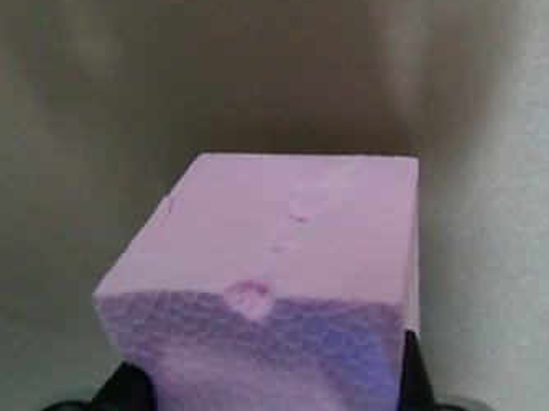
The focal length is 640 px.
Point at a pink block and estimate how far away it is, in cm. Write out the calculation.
Location: (262, 295)
Edges: (108, 336), (401, 340)
Span in the image = sqrt((401 - 108)^2 + (340 - 336)^2) = 293 px
True span ≈ 5.7 cm
Depth = focal length * true span / span in the image = 640 * 5.7 / 293 = 12.5 cm
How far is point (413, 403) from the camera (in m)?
0.12
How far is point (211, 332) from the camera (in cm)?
12.0
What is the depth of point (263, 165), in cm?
16.0
